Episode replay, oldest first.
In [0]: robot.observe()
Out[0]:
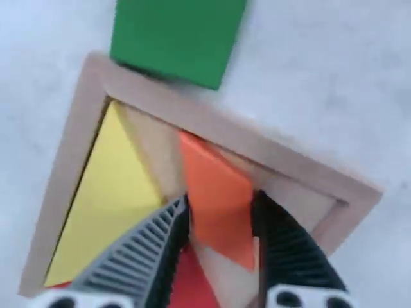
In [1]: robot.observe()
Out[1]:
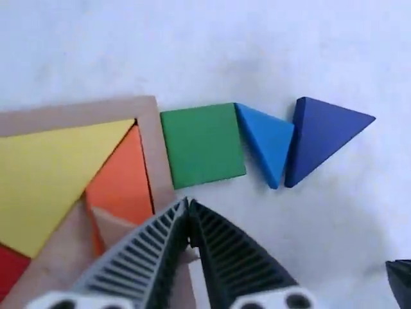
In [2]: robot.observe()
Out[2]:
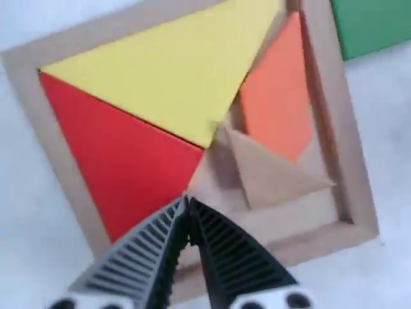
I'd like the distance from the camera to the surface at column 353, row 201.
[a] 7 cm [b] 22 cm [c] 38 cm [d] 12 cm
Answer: [d]
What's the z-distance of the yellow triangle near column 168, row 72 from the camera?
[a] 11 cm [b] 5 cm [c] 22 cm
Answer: [a]
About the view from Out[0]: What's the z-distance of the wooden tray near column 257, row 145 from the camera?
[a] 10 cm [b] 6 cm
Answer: [a]
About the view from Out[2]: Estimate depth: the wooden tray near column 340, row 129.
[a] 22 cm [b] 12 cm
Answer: [b]
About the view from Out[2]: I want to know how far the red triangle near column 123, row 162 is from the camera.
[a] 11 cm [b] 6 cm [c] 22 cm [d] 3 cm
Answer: [a]
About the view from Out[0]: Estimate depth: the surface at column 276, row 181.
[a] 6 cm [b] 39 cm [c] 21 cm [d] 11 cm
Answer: [d]
